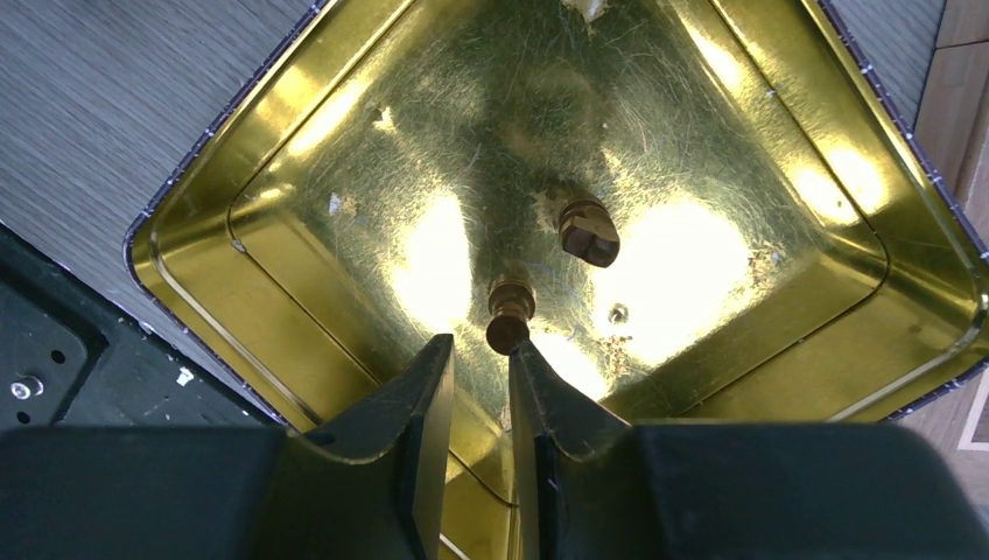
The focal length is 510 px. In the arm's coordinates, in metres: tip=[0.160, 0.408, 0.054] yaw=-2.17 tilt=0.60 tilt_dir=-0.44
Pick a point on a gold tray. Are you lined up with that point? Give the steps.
Gold tray: pixel (784, 306)
Going straight down, the gripper lands at: (479, 341)
Offset right in the picture: about 0.102 m
Offset up in the picture: about 0.004 m
Picture right, in the arm's axes = (cos(yaw), sin(yaw)) = (cos(-2.17), sin(-2.17)) = (-0.564, -0.826)
Picture up, in the arm's axes = (-sin(yaw), cos(yaw)) = (0.826, -0.564)
Move = offset right * picture right + offset up * picture up = 0.102 * (-0.564, -0.826) + 0.004 * (0.826, -0.564) = (-0.054, -0.087) m
Target = tip + move = (0.160, 0.408) + (-0.054, -0.087) = (0.106, 0.321) m
Distance to move = sqrt((-0.054)^2 + (-0.087)^2) = 0.102 m
Lined up (within 0.02 m)? 0.102 >= 0.02, so no
